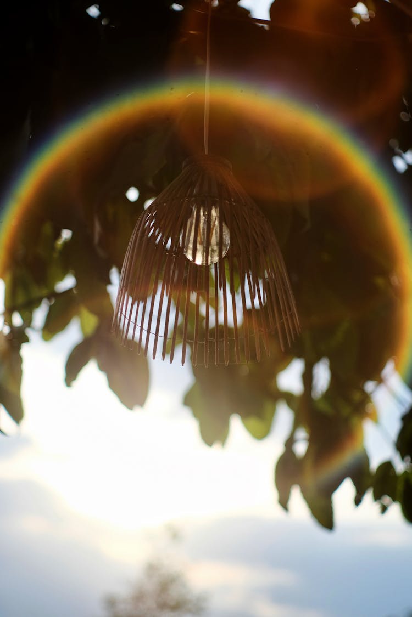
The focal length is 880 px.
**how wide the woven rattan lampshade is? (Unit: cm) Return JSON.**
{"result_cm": 28.4}

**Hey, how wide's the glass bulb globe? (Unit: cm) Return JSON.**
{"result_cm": 6.6}

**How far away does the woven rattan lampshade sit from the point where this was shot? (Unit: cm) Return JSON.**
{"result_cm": 125.5}

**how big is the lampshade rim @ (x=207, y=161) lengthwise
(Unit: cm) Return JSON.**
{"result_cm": 6.4}

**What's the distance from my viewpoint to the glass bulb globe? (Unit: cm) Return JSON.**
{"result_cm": 115.4}

